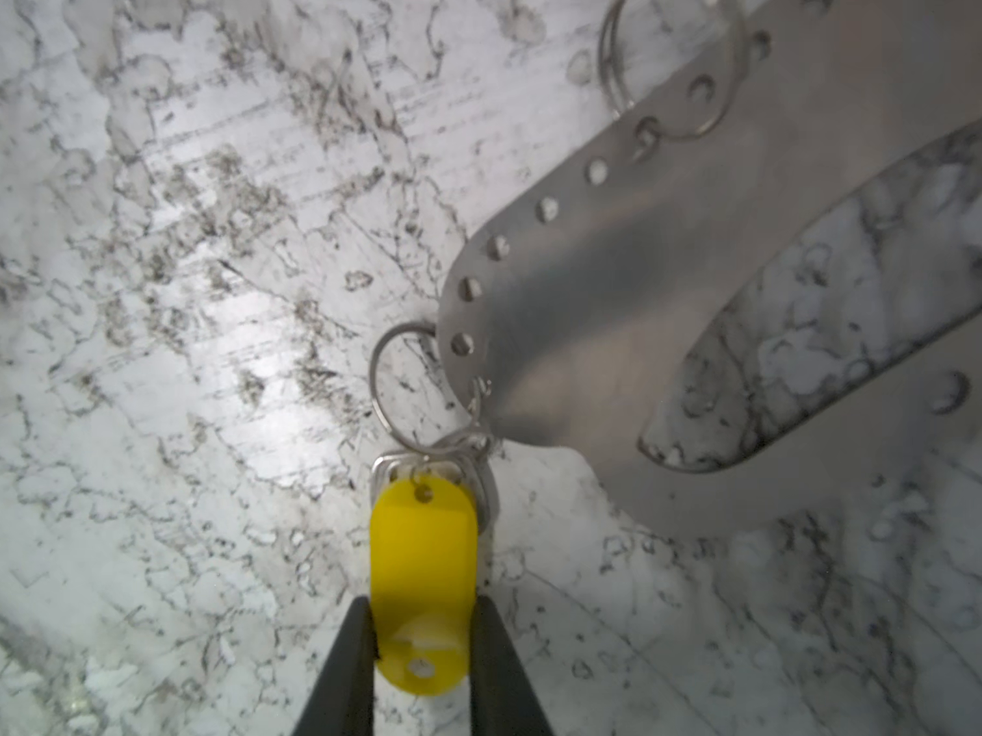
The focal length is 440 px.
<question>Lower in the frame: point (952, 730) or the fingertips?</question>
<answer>Point (952, 730).</answer>
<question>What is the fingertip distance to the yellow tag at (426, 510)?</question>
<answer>1.1 inches.</answer>
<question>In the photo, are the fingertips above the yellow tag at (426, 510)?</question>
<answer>No.</answer>
